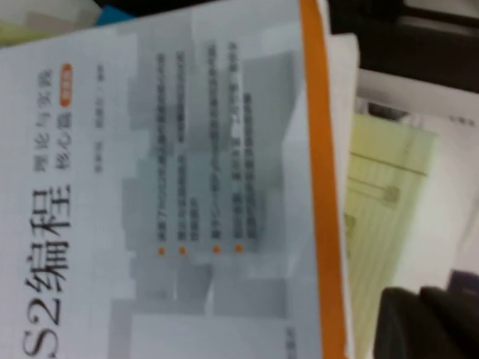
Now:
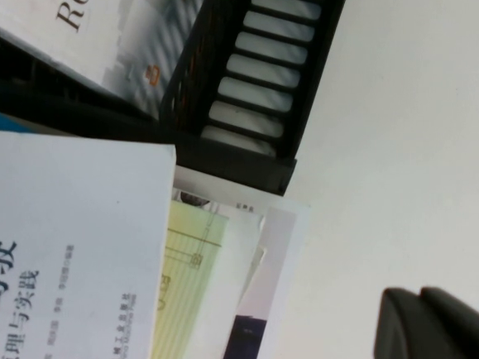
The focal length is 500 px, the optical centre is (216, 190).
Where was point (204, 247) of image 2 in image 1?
[402, 177]
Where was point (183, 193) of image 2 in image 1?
[371, 105]
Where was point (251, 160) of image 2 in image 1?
[474, 49]
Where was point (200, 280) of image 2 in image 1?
[398, 223]
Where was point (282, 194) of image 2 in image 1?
out of view
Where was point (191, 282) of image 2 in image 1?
[385, 225]
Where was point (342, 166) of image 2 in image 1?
out of view
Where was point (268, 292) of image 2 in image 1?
out of view
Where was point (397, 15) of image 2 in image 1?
out of view
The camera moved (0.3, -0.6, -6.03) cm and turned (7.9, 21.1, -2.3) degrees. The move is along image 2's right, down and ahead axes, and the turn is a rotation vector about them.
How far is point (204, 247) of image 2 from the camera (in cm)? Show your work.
In image 1: (402, 177)
Lens distortion: small
Corrected for the turn = (402, 177) rotated by (-7.9, -21.1, 2.3) degrees = (209, 249)
Parallax in x = 209 - 204 = 5 px, too small to triangulate
Estimated depth ≈ 25.7 cm
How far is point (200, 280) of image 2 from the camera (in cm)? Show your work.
In image 1: (398, 223)
Lens distortion: small
Corrected for the turn = (398, 223) rotated by (-7.9, -21.1, 2.3) degrees = (205, 293)
Parallax in y = 293 - 280 = 13 px
Pixels from centre = 293 - 190 = 103 px
Depth = (focal length × move down - pixels from centre × move ahead) / parallax = (500 × (-0.6) - 103 × (-6.03)) / 13 = (-300 - (-621.09)) / 13 = 321.09 / 13 = 24.7 cm
